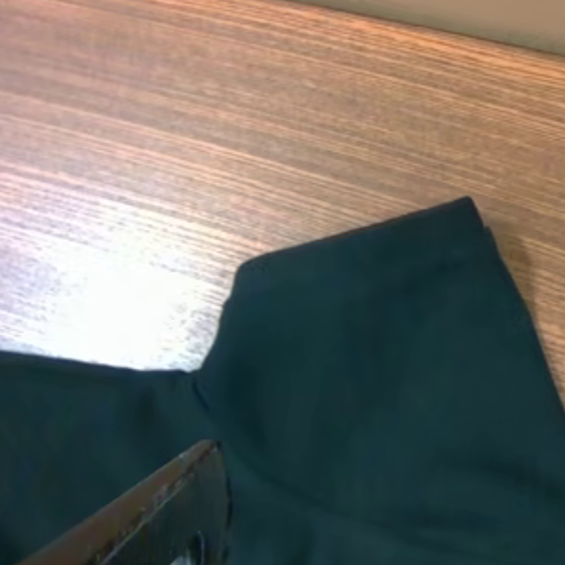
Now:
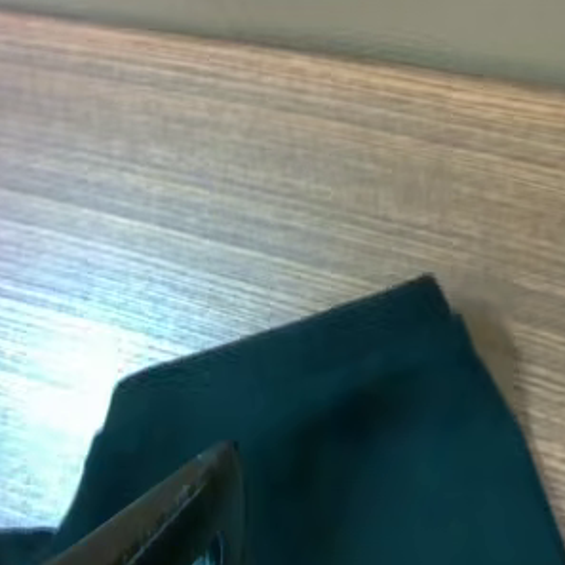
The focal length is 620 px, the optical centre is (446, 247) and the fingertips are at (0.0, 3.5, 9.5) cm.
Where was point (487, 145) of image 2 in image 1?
[512, 101]
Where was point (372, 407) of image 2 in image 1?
[426, 293]
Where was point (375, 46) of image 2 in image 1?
[423, 15]
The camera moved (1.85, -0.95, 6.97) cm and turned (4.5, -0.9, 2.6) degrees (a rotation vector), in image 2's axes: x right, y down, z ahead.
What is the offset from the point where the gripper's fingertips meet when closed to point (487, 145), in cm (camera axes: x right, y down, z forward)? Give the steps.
Match in image 1: (512, 101)
Lens distortion: small
With the camera's turn undone = (512, 101) rotated by (-4.5, 0.9, -2.6) degrees = (515, 148)
Disparity in x = 515 - 487 = 28 px
Pixels from centre = 515 - 446 = 69 px
Depth = (focal length * move right - pixels from centre * move ahead) / disparity = (620 * 1.85 - 69 * 6.97) / 28 = (1147 - 480.93) / 28 = 666.07 / 28 = 23.8 cm
Right of the camera = (x - centre x) * depth / focal length = (487 - 446) * 23.8 / 620 = 1.6 cm
Down from the camera = (y - centre y) * depth / focal length = (145 - 247) * 23.8 / 620 = -3.9 cm
Offset = (right, down, depth) - fingertips = (1.6, -3.9, 23.8) - (0.0, 3.5, 9.5) = (1.6, -7.4, 14.3) cm
Between the fingers? no
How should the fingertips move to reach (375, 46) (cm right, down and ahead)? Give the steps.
Match in image 1: (423, 15)
Lens distortion: small
With the camera's turn undone = (423, 15) rotated by (-4.5, 0.9, -2.6) degrees = (424, 70)
Disparity in x = 424 - 375 = 49 px
Pixels from centre = 424 - 446 = -22 px
Depth = (focal length * move right - pixels from centre * move ahead) / disparity = (620 * 1.85 - (-22) * 6.97) / 49 = (1147 - (-153.34)) / 49 = 1300.34 / 49 = 26.5 cm
Right of the camera = (x - centre x) * depth / focal length = (375 - 446) * 26.5 / 620 = -3.0 cm
Down from the camera = (y - centre y) * depth / focal length = (46 - 247) * 26.5 / 620 = -8.6 cm
Offset = (right, down, depth) - fingertips = (-3.0, -8.6, 26.5) - (0.0, 3.5, 9.5) = (-3.0, -12.1, 17.0) cm
Between the fingers? no
